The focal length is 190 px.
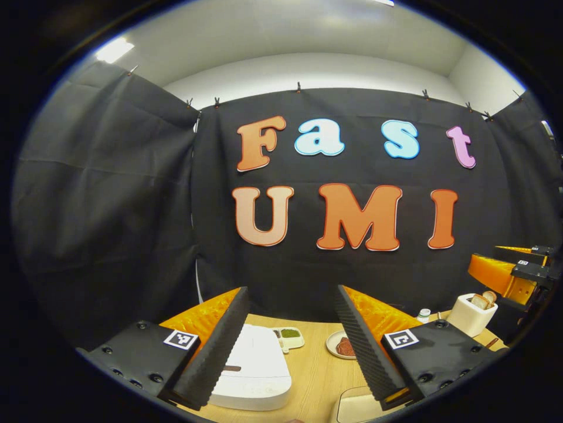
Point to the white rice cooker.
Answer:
(254, 369)

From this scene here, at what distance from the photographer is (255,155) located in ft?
3.12

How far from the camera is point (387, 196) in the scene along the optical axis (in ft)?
2.35

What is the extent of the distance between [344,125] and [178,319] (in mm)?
990

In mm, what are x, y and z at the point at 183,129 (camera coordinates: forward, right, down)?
(957, -622, -578)

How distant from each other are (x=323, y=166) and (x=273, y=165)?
0.25 m

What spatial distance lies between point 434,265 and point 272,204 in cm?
85.2

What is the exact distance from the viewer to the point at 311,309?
0.78 meters

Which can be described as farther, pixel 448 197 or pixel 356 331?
pixel 448 197

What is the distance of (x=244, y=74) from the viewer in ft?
3.61

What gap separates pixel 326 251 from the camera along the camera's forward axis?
783 millimetres

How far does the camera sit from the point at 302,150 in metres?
0.86

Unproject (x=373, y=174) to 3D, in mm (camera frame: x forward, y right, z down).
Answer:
(749, 408, -187)

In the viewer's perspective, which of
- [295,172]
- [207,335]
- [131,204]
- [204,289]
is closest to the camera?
[207,335]

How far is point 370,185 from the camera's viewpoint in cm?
74.8

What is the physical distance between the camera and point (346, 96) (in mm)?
821

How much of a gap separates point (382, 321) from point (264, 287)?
88.9 centimetres

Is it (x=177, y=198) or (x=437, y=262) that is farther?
(x=177, y=198)

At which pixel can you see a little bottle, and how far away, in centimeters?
[423,314], 36.2 centimeters

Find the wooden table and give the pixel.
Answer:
(320, 370)
